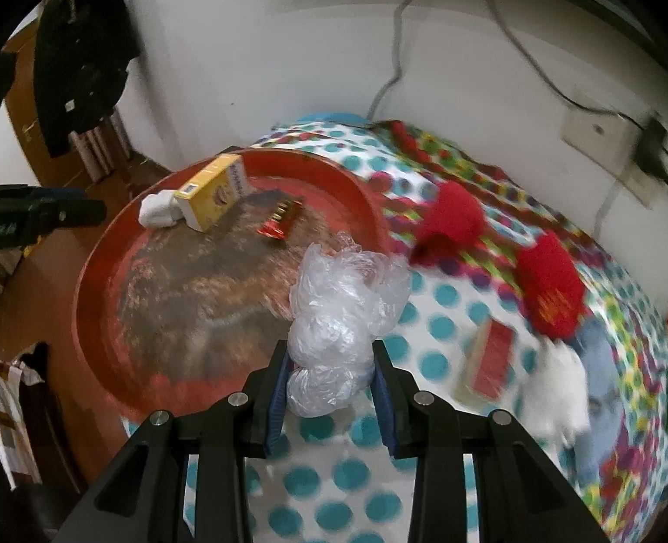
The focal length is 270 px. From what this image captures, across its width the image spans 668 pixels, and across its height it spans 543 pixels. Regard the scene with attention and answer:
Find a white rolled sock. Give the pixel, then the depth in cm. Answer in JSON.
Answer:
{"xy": [158, 209], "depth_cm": 25.1}

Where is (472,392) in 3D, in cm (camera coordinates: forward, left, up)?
(14.3, -9.0, -7.7)

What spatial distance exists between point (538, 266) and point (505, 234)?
3.24 inches

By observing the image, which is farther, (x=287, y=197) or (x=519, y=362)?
(x=287, y=197)

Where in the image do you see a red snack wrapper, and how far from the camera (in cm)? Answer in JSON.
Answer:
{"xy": [280, 222], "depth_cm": 25.1}

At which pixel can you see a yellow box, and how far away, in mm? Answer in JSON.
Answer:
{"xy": [215, 191], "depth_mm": 263}

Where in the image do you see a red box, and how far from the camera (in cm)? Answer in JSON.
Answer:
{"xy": [491, 363], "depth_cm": 15.2}

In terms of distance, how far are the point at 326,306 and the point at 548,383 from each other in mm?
169

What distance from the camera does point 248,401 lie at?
2.94 inches

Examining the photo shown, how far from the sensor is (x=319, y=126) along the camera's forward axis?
37.2 cm

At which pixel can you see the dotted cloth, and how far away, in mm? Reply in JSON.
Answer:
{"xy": [443, 298], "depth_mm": 218}

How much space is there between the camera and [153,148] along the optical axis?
52.83 inches

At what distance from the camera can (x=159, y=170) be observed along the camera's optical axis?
1.51 m

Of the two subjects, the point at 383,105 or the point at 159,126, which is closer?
the point at 383,105

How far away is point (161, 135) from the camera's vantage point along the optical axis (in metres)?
1.11

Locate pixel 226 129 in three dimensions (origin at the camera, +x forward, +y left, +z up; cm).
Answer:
(70.1, 33.0, 44.3)

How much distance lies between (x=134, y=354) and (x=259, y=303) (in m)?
0.13

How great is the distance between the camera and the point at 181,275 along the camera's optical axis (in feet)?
0.78

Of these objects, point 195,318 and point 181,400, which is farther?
point 195,318

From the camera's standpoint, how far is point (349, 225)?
0.882 feet

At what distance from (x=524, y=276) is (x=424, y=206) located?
0.14m

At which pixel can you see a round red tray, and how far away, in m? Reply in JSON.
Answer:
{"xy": [113, 254], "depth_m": 0.242}

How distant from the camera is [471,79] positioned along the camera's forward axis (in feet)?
0.83
